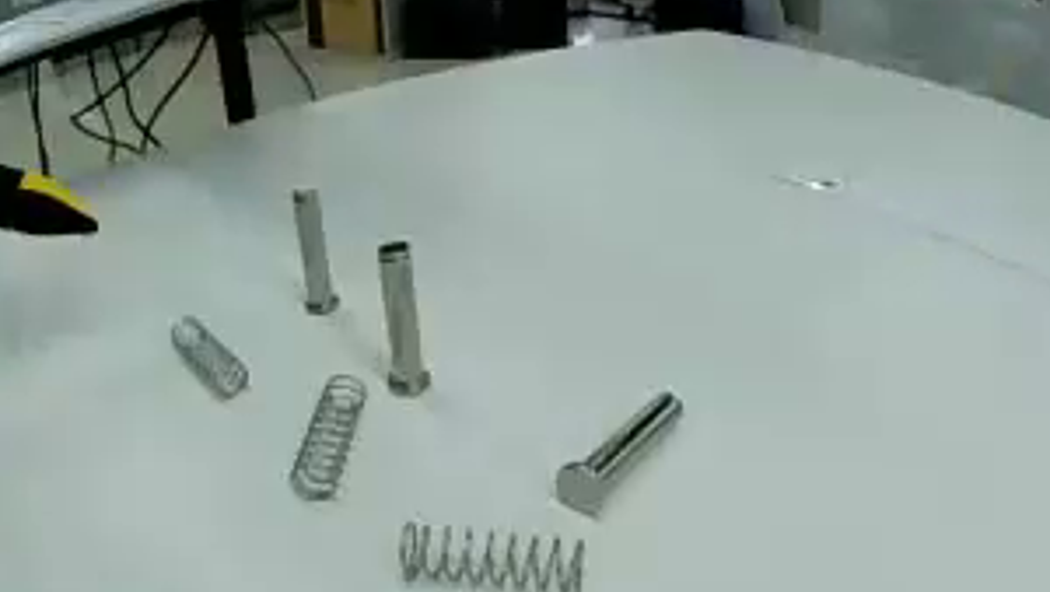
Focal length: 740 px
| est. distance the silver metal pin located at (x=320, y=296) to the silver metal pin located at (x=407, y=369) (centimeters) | 8.2 |
